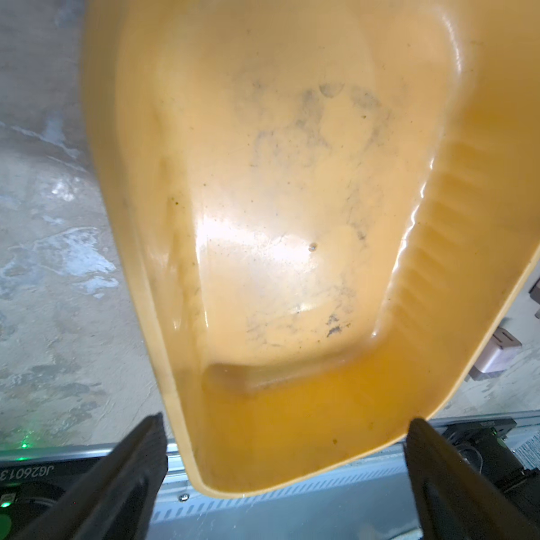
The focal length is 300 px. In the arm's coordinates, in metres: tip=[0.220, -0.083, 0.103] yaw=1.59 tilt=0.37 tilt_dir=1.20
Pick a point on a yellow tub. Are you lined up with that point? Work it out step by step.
Yellow tub: at (345, 158)
Spot straight below the gripper: (237, 270)
Error right in the picture ≈ 0.058 m
Error up in the picture ≈ 0.051 m
Picture right, in the arm's axes = (cos(yaw), sin(yaw)) = (cos(1.59), sin(1.59)) = (-0.019, 1.000)
Picture up, in the arm's axes = (-sin(yaw), cos(yaw)) = (-1.000, -0.019)
Move = error right × picture right + error up × picture up = 0.058 × (-0.019, 1.000) + 0.051 × (-1.000, -0.019) = (-0.052, 0.057) m
New position = tip + move = (0.220, -0.083) + (-0.052, 0.057) = (0.168, -0.026) m
Length of the move = √((-0.052)² + 0.057²) = 0.077 m
Lined up (within 0.02 m)? 0.077 ≥ 0.02, so no
